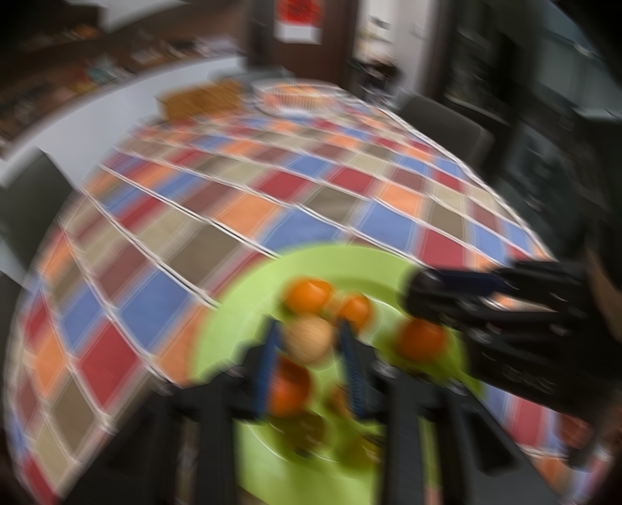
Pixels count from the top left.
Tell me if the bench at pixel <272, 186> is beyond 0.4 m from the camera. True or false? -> False.
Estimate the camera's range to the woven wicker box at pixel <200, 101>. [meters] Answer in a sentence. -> That's 0.531 m.
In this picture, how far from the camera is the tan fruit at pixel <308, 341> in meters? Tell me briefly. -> Looks like 0.108 m.
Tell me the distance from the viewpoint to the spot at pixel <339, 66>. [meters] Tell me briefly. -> Roughly 1.629 m from the viewpoint.
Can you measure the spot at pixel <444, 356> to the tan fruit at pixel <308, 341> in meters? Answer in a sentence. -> That's roughly 0.125 m.
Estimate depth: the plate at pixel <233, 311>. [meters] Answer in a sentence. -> The camera is 0.169 m from the plate at pixel <233, 311>.
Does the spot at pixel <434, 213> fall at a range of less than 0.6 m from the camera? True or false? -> True.
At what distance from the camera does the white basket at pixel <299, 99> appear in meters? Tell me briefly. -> Roughly 0.515 m from the viewpoint.
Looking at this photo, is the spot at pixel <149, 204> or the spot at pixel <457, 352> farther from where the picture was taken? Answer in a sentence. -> The spot at pixel <149, 204> is more distant.
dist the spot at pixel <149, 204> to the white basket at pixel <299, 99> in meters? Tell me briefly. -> About 0.463 m apart.
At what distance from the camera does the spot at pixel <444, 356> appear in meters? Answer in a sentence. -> The spot at pixel <444, 356> sits about 0.158 m away.
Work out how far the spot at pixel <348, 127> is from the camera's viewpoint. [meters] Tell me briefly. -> 0.513 m, roughly.
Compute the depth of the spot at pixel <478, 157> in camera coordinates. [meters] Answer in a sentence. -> The spot at pixel <478, 157> sits about 0.422 m away.
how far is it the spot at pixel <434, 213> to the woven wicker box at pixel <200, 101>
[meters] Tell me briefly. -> 0.679 m
